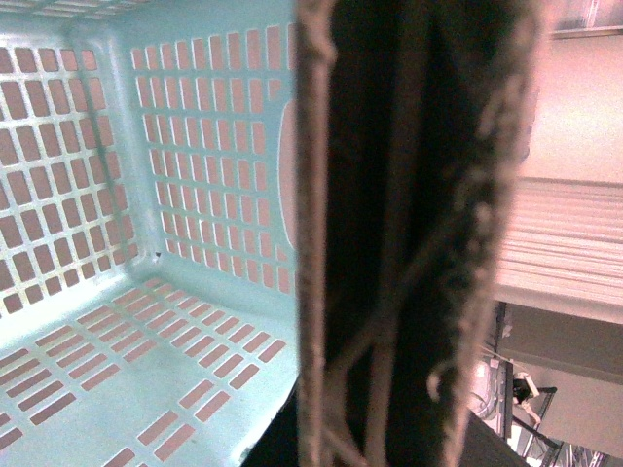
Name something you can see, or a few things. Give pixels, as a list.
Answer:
- handle (409, 244)

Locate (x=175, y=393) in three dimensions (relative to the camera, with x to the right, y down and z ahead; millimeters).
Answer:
(-87, 100, 249)

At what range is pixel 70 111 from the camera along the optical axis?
0.280 metres

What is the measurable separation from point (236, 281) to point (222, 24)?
7.42 inches

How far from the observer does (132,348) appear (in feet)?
0.923

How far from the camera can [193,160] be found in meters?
0.298

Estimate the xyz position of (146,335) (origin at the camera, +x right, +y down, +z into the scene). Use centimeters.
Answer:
(-12.5, 7.3, 29.4)

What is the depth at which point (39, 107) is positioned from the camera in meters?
0.264

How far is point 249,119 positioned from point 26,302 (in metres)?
0.215

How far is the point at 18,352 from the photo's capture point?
275mm

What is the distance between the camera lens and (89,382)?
10.04 inches

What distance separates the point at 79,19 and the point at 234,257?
0.643 feet

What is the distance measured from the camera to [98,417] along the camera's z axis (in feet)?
0.767

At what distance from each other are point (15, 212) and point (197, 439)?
0.654ft

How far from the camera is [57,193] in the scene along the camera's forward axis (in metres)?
0.286
